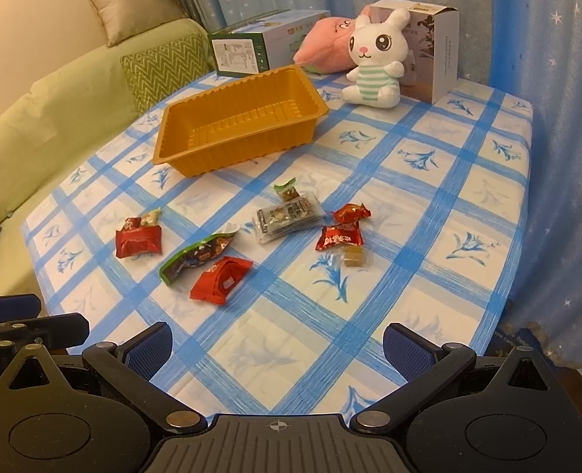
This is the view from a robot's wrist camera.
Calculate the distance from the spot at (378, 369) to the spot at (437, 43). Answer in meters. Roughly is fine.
0.53 meters.
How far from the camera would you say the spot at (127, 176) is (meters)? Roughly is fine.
0.56 meters.
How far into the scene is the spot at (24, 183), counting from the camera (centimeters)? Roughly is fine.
122 centimeters.
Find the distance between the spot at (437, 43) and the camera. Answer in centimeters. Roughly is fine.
46 centimeters.
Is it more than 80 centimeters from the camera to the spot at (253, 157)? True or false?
False.
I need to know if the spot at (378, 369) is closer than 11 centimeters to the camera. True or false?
False.
